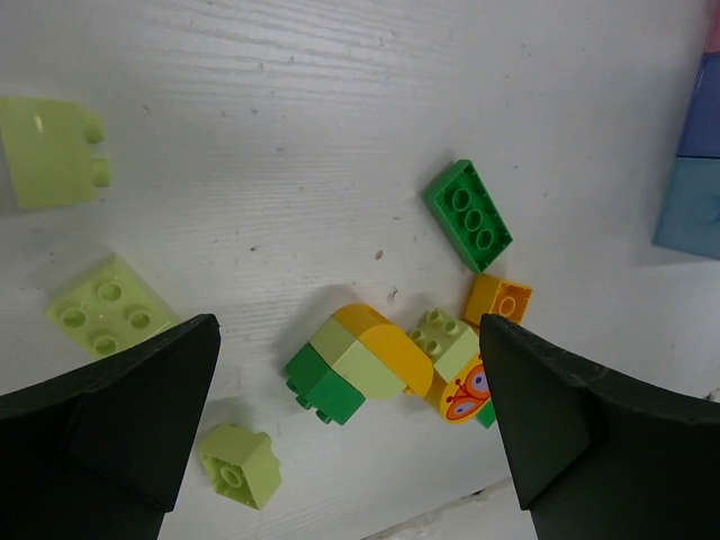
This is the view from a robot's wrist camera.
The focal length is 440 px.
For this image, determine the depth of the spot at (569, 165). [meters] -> The spot at (569, 165) lies at roughly 0.297 meters from the camera.
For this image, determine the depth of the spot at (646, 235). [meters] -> The spot at (646, 235) lies at roughly 0.362 meters from the camera.
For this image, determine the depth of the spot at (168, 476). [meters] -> The spot at (168, 476) lies at roughly 0.114 meters from the camera.
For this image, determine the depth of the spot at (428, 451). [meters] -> The spot at (428, 451) lies at roughly 0.313 meters from the camera.
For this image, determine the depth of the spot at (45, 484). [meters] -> The spot at (45, 484) lies at roughly 0.071 meters from the camera.
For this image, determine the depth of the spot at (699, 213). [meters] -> The spot at (699, 213) lies at roughly 0.336 meters from the camera.
